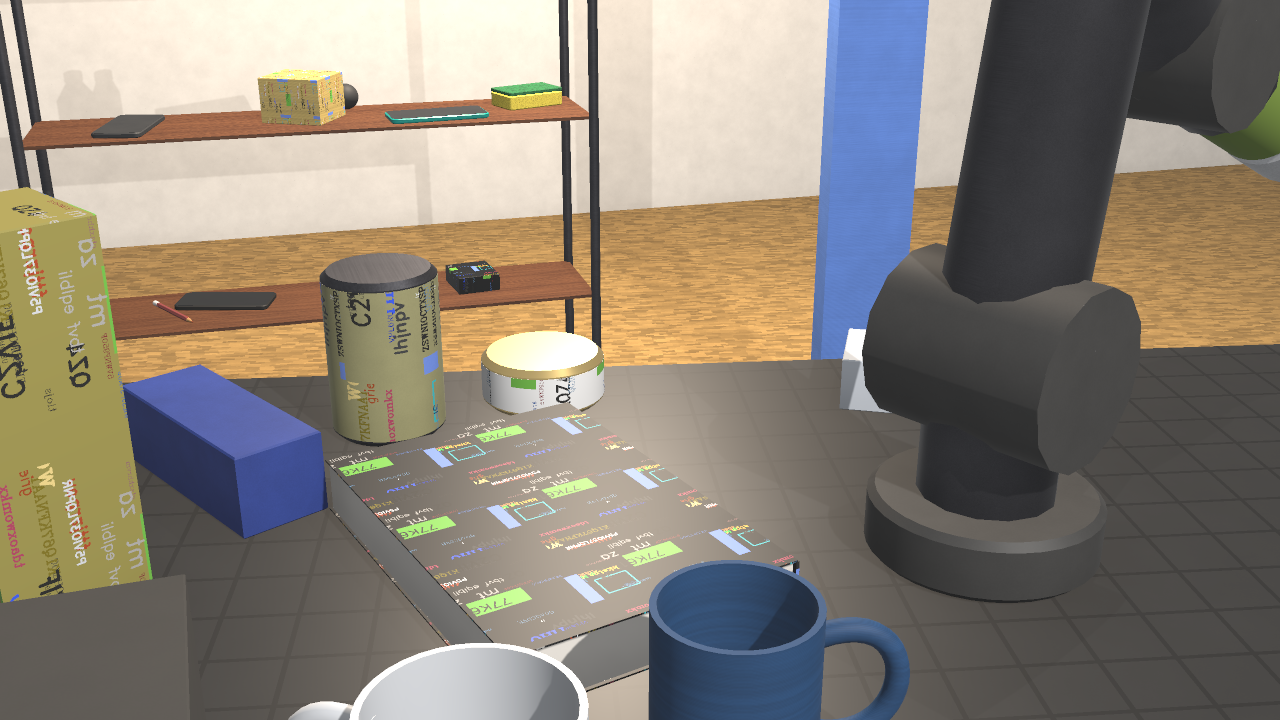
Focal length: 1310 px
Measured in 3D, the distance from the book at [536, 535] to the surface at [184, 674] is 249 mm.
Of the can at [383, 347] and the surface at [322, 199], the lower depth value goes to the can at [383, 347].
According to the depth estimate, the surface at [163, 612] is 474 mm from the camera.
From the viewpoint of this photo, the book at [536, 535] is 665 mm away.
